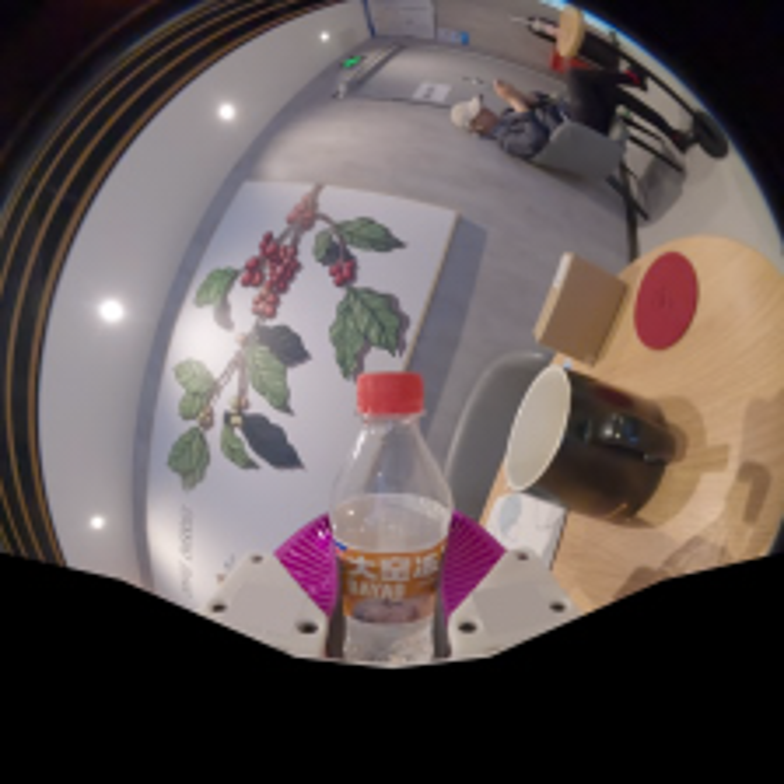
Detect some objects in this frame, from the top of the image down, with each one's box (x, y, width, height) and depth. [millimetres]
- brown cardboard box: [536, 252, 90, 112]; 258 mm
- gray chair: [444, 354, 109, 168]; 1045 mm
- black mug: [504, 364, 172, 154]; 141 mm

